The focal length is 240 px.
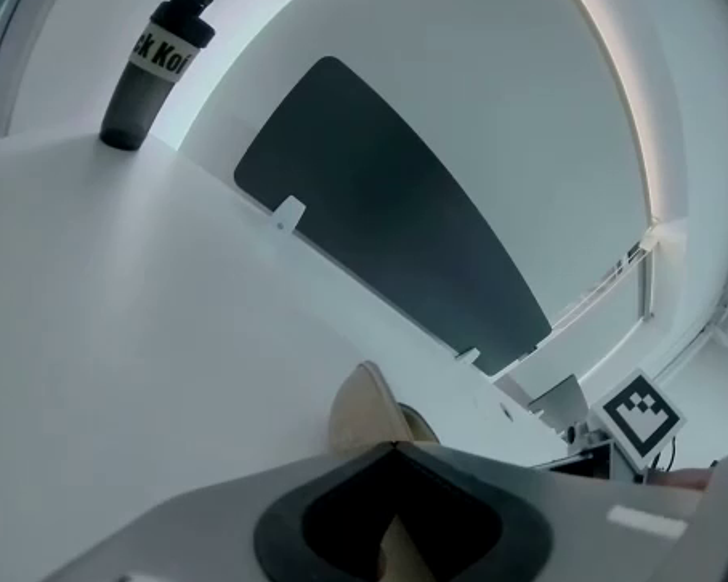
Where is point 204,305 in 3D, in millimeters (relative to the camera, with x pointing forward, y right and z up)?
(192, -136, -9)

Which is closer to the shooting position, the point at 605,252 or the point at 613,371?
the point at 605,252

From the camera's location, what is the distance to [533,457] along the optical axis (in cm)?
44.7

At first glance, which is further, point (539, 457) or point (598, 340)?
point (598, 340)

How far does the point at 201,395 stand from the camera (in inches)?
5.32

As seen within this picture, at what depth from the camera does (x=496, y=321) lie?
1.790ft

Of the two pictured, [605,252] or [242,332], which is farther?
[605,252]

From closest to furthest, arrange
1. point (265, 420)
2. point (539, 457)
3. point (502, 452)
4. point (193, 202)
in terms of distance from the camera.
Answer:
point (265, 420) → point (193, 202) → point (502, 452) → point (539, 457)

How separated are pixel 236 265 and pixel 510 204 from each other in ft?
2.063

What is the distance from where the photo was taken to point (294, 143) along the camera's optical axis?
0.355m

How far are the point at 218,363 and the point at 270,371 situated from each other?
0.139 feet

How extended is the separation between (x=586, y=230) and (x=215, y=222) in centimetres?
93.7

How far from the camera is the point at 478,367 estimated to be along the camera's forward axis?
63.5 cm

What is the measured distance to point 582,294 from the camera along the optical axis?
2.316 feet

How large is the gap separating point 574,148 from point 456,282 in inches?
20.69

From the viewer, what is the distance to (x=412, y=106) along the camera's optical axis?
0.458 m

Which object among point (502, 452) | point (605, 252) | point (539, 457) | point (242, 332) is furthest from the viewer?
point (605, 252)

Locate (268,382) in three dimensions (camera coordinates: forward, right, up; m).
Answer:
(0.180, -0.078, -0.070)

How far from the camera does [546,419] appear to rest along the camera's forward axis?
2.822 feet

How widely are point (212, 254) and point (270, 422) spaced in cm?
18.8

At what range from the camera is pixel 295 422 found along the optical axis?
0.550 feet

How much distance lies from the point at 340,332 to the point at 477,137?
0.528m

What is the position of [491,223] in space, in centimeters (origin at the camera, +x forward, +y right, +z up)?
(58.2, 32.7, 18.6)
